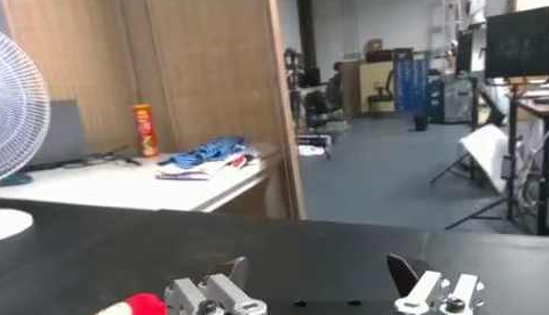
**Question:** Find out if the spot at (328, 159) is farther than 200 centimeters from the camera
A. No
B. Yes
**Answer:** B

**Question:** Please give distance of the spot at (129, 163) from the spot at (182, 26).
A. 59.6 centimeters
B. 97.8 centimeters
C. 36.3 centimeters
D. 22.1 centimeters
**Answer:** A

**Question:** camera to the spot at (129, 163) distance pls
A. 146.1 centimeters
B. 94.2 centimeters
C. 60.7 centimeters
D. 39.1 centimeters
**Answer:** A

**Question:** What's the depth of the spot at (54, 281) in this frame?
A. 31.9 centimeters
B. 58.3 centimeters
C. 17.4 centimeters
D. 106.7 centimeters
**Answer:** B

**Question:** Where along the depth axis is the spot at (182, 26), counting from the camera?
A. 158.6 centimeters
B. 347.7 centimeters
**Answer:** A

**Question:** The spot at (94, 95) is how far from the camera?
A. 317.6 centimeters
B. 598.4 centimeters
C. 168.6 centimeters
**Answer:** C

